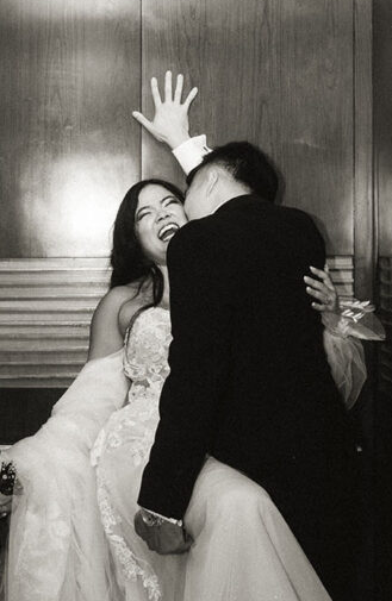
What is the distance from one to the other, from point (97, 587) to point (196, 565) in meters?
0.33

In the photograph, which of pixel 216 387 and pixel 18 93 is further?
pixel 18 93

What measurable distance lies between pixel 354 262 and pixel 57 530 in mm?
1589

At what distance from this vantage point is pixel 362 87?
3490 mm

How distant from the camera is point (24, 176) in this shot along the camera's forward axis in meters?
3.50

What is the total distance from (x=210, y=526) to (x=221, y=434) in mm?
253

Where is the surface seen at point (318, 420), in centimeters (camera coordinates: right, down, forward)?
(30, 29, 235)

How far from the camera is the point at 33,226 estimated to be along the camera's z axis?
3.51 meters

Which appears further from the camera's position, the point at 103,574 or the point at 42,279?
the point at 42,279

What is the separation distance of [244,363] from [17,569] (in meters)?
0.78

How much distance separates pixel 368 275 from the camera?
3.50 m

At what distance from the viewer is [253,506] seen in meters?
2.17

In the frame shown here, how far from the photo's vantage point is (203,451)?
2.23 metres

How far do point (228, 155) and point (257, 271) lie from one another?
484 millimetres

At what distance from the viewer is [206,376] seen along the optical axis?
223cm

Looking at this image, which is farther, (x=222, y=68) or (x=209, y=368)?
(x=222, y=68)

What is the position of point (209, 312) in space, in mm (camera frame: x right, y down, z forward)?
(31, 28, 2234)

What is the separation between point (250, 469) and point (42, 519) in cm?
56

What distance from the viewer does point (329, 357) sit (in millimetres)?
2706

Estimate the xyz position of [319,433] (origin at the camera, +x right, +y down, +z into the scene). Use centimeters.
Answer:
(30, 33, 234)

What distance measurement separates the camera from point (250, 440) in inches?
91.4
